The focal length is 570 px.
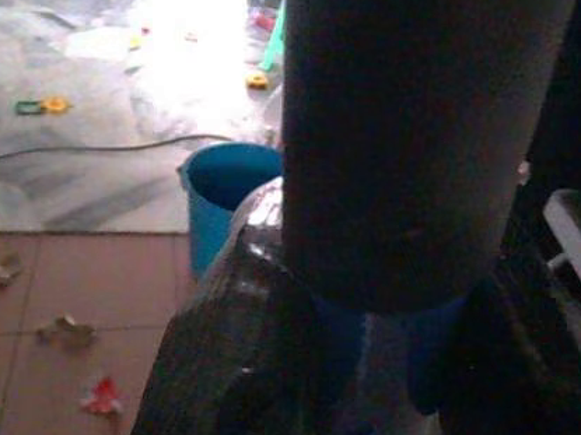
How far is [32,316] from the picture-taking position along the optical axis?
1069 mm

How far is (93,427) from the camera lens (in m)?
0.931

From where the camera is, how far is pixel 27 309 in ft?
3.538

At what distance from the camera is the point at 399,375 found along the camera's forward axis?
0.248 feet

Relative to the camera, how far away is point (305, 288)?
0.066 meters

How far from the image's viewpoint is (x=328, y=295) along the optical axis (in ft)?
0.214

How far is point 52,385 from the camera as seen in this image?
3.188 feet

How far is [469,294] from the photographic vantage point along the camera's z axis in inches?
2.67
